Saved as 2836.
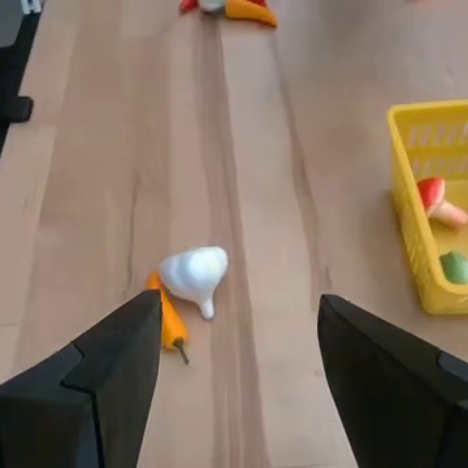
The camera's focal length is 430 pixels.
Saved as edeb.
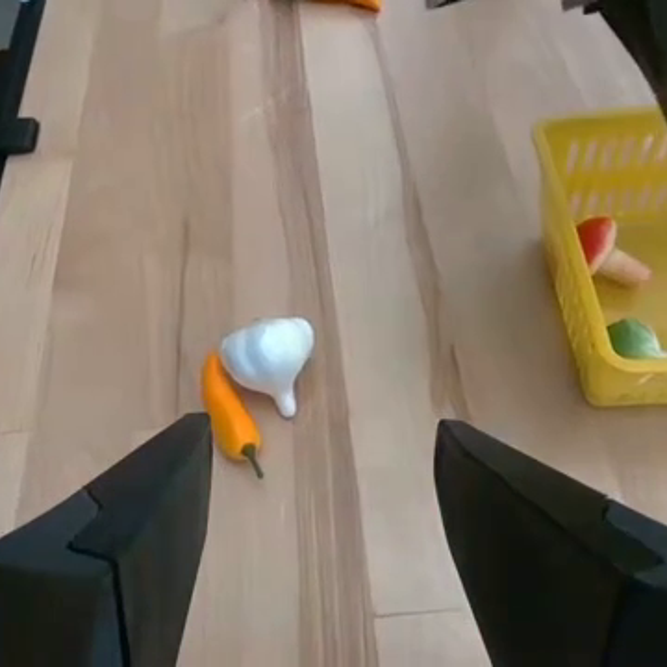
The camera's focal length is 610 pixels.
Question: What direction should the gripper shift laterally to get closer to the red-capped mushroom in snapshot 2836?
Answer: right

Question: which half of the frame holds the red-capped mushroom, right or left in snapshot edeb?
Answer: right

